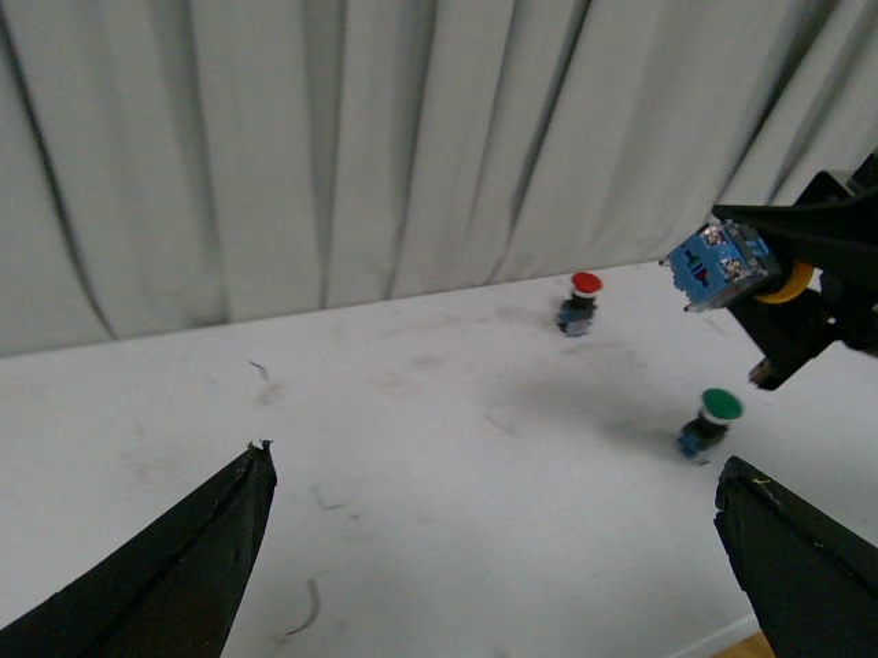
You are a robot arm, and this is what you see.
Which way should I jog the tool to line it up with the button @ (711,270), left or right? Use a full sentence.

To reach the button @ (711,270), the hand has to go right.

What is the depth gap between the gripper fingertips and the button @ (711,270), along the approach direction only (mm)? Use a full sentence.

The approach depth from the fingertips to the button @ (711,270) is about 144 millimeters.

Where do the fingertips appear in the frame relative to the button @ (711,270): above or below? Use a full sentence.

The fingertips appear below the button @ (711,270) in the frame.

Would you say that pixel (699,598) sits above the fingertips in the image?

No.

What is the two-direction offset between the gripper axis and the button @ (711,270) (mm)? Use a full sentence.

It's 111 millimeters to the right and 25 millimeters down in the gripper's frame.

